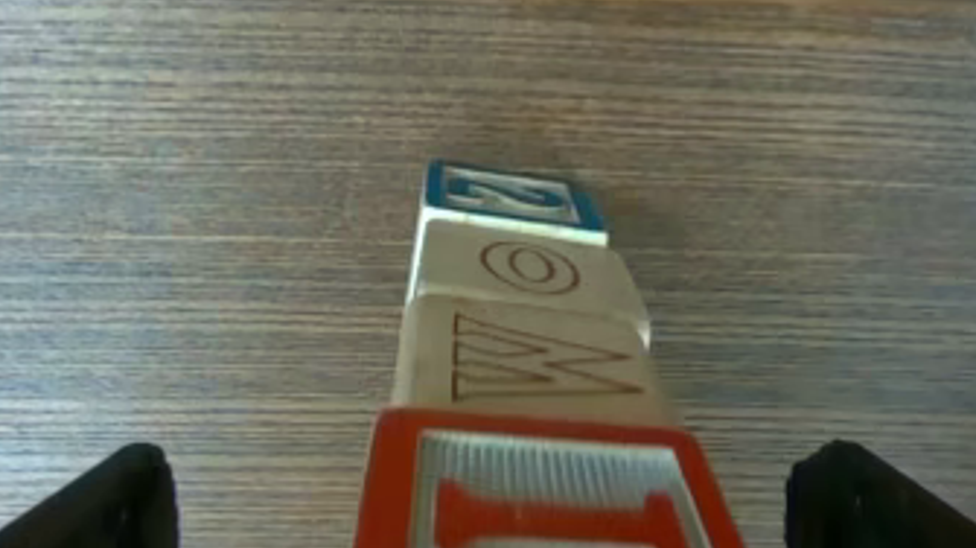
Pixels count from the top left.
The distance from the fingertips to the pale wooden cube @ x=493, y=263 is 0.042 m.
